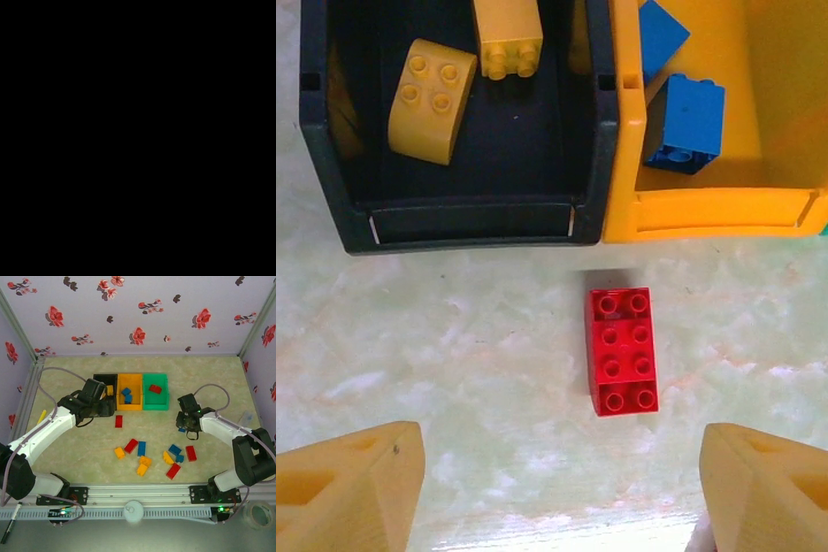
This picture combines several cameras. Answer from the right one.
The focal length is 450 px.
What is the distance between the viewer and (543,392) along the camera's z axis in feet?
0.790

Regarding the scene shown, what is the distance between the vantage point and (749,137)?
269 mm

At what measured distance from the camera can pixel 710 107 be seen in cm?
23.3

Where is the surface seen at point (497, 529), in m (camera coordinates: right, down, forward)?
(-0.028, 0.130, 0.230)

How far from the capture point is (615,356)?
0.748 ft

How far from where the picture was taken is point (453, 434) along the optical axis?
23.3 centimetres

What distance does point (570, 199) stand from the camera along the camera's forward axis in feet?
0.681

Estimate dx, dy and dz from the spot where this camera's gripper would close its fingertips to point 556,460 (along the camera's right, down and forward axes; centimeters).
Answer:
(0.1, 6.8, 14.3)

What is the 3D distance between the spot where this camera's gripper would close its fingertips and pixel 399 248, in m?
0.142

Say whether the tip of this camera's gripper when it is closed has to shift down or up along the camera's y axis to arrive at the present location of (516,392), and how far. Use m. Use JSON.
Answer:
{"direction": "down", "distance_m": 0.032}

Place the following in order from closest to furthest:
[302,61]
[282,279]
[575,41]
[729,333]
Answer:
[302,61] → [575,41] → [282,279] → [729,333]

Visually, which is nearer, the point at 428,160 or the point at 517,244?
the point at 517,244

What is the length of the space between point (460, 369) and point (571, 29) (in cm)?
17.9

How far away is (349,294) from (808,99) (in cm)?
25.7

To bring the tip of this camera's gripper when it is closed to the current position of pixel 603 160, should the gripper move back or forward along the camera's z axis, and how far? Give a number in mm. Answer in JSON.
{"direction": "forward", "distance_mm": 95}

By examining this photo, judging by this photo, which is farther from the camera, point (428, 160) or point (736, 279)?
point (736, 279)

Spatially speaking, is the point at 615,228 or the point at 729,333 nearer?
the point at 615,228

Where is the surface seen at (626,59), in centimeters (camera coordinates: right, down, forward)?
(3.0, -8.8, 18.2)

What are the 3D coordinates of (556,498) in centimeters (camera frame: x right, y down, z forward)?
(0.3, 11.7, 23.6)

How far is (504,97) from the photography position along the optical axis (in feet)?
0.832

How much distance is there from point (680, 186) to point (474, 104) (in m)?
0.126

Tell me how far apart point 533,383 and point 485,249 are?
7.6cm

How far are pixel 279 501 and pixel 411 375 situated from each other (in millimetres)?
166

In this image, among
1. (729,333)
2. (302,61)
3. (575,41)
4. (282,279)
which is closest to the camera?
(302,61)

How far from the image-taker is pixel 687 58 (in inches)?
10.66

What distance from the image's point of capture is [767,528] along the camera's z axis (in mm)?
65

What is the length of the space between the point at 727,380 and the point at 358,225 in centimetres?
20.9
